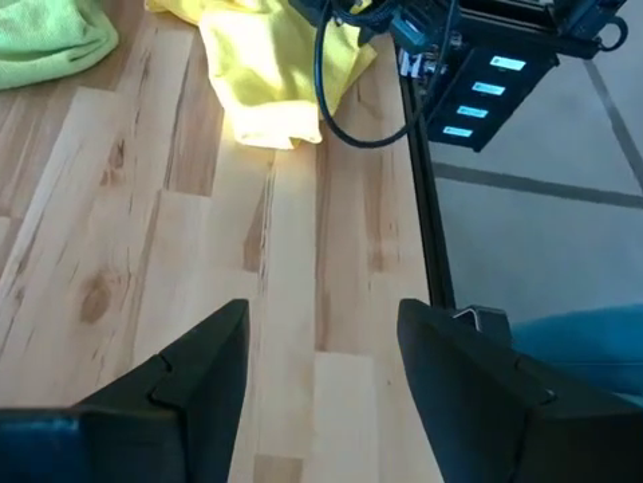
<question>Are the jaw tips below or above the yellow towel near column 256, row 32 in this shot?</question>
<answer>below</answer>
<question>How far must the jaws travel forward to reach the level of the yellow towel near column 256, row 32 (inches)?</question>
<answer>13.7 inches</answer>
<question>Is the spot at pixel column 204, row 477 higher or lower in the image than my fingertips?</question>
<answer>lower</answer>
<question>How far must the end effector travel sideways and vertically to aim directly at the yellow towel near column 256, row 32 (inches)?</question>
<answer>1.7 inches left, 4.1 inches up</answer>
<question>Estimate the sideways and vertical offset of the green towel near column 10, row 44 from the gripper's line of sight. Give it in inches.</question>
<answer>10.0 inches left, 3.6 inches up</answer>
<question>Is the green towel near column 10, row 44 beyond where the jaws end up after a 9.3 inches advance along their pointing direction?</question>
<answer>yes</answer>
